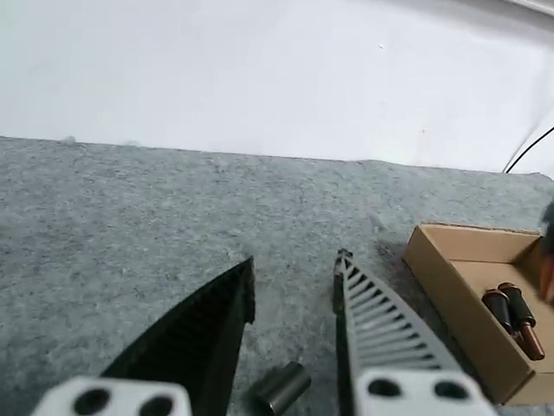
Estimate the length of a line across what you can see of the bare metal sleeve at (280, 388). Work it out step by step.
True span ~ 1.8 cm
Edges: (270, 378), (293, 401)
Span in pixels = sqrt((293 - 270)**2 + (401 - 378)**2) = 33 px
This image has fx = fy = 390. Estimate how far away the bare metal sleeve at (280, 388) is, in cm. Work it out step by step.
Distance from the camera = focal length * true span / span in pixels = 390 * 1.8 / 33 = 21.3 cm
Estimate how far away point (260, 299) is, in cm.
28.5
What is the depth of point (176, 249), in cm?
31.0
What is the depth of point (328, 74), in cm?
46.0
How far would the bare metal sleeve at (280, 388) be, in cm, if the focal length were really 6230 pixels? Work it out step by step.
Distance from the camera = focal length * true span / span in pixels = 6230 * 1.8 / 33 = 339.8 cm
